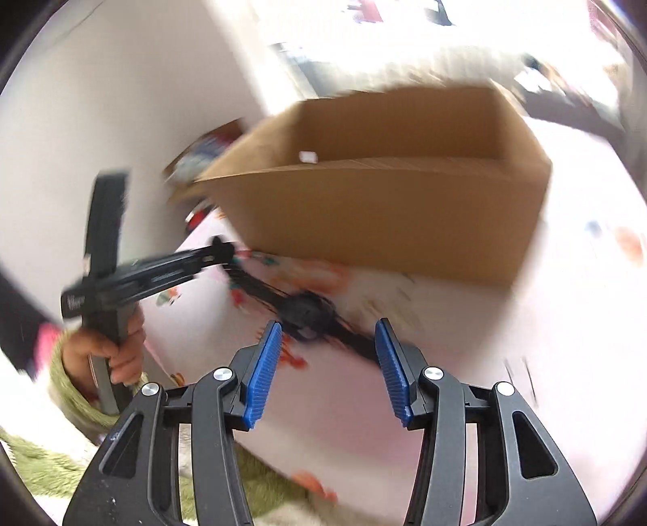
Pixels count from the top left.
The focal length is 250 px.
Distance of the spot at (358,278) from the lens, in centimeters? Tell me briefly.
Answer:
Looks like 20.5 centimetres.
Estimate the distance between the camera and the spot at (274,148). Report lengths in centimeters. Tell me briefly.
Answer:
28.9 centimetres or so.
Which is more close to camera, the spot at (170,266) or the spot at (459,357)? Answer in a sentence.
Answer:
It's the spot at (459,357).
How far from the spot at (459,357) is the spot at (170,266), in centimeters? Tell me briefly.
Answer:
Around 22.0 centimetres.
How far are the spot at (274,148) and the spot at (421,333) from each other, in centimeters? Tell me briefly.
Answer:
Somewhere around 27.4 centimetres.
